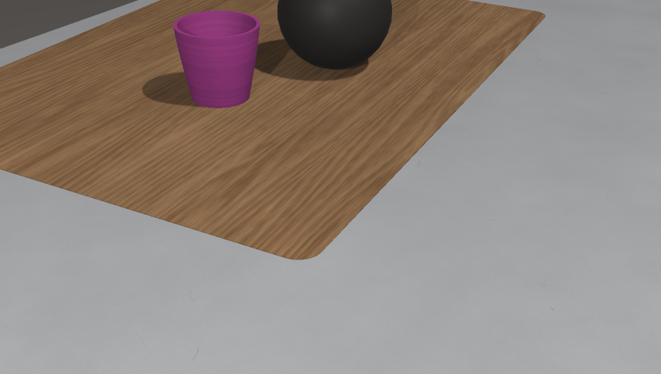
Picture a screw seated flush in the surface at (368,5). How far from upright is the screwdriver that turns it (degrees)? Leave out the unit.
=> 70
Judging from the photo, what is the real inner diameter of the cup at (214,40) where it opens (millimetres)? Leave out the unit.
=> 42
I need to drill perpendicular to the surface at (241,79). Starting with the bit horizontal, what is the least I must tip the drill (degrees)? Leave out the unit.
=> 11
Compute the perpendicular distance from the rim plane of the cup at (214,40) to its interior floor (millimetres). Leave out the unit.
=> 34
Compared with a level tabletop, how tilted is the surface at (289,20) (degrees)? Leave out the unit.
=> 90
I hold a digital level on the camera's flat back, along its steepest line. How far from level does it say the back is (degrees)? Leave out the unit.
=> 61
